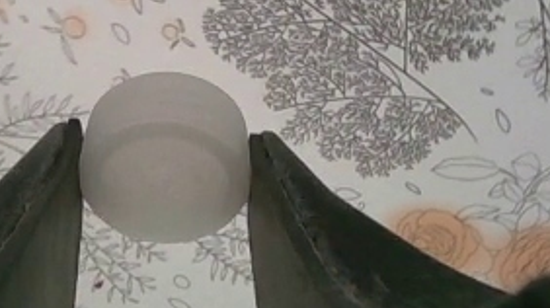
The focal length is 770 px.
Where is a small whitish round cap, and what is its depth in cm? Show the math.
Position in the image: (164, 158)
Edge pixels: (164, 73), (164, 240)
Apparent size = 240 − 73 = 167 px
Real size ≈ 3.2 cm
Distance from the camera = focal length × real size / apparent size = 770 × 3.2 / 167 = 14.8 cm
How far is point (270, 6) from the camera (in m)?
0.257
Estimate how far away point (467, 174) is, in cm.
25.6
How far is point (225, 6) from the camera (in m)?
0.260
